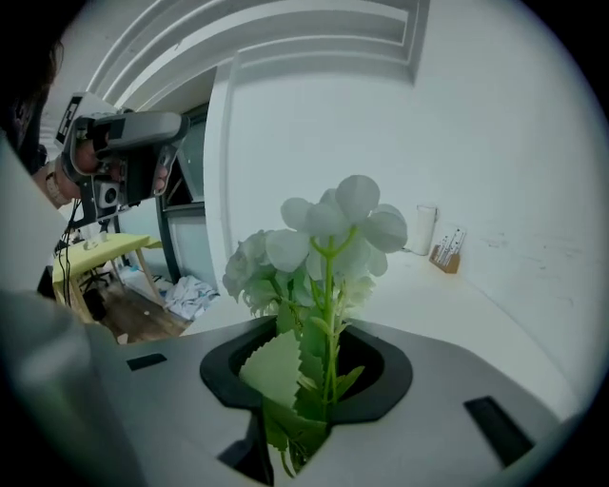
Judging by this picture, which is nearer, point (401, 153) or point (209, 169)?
point (401, 153)

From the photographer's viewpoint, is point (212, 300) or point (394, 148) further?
point (212, 300)

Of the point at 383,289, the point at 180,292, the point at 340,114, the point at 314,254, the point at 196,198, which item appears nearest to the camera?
the point at 314,254

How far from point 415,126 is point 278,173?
2.175ft

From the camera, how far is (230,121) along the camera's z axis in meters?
0.535

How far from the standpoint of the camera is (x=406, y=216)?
555 mm

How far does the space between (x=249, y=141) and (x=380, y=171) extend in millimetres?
598

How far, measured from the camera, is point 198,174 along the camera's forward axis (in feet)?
3.641

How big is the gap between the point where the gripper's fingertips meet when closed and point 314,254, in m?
0.050

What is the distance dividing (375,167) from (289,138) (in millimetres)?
387

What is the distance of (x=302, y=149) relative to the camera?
55.0 centimetres

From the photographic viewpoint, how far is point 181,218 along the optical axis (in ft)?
3.466

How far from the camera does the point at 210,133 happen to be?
0.524 m

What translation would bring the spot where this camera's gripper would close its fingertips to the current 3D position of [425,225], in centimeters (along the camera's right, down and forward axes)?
(44.9, -11.8, 33.1)

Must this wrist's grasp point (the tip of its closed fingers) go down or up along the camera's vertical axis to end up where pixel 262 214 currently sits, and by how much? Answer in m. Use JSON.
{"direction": "up", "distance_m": 0.190}

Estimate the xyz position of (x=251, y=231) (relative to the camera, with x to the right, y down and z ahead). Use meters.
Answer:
(-0.270, -0.059, 0.690)

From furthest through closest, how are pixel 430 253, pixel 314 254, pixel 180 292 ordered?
1. pixel 180 292
2. pixel 430 253
3. pixel 314 254

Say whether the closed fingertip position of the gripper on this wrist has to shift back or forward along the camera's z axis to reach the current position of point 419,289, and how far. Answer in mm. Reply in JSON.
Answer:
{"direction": "forward", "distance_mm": 184}

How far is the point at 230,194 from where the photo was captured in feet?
2.124

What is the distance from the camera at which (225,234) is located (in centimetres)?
68.7

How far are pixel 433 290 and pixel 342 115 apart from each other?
2.336ft

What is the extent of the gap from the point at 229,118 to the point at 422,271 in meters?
1.028

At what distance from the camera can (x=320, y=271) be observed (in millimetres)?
94

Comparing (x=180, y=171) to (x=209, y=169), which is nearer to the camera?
(x=209, y=169)

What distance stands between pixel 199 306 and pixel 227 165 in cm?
108.4

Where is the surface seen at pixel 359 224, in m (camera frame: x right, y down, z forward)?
(0.034, -0.012, 0.088)

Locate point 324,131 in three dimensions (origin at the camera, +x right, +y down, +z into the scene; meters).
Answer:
(0.081, -0.472, 0.515)
